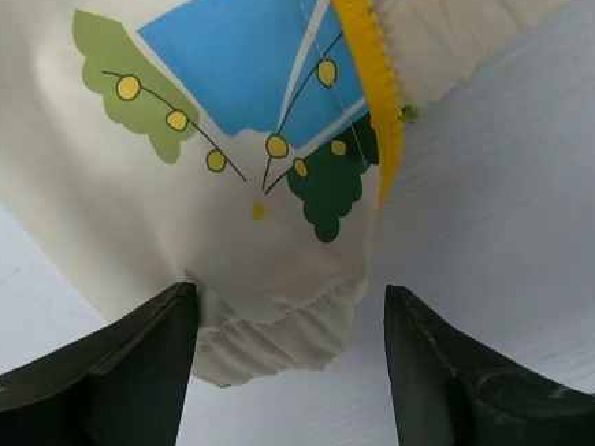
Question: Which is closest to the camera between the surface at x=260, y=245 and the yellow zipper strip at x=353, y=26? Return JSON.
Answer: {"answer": "yellow zipper strip at x=353, y=26"}

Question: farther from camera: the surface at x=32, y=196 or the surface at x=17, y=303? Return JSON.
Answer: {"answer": "surface at x=17, y=303"}

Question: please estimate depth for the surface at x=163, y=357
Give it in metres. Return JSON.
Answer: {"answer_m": 0.116}

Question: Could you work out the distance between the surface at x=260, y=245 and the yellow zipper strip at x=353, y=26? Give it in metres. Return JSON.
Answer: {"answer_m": 0.059}

